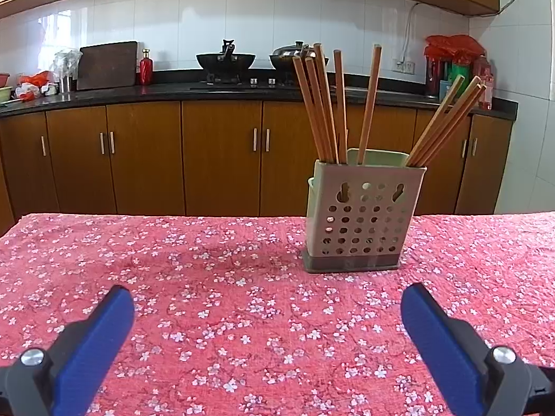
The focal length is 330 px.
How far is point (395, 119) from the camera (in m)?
1.545
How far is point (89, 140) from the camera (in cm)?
145.0
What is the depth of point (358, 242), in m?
0.389
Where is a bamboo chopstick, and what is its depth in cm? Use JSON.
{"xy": [342, 153], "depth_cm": 34.2}
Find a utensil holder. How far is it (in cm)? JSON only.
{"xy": [360, 210], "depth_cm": 37.1}
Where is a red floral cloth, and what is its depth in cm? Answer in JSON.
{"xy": [266, 396], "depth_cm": 22.8}
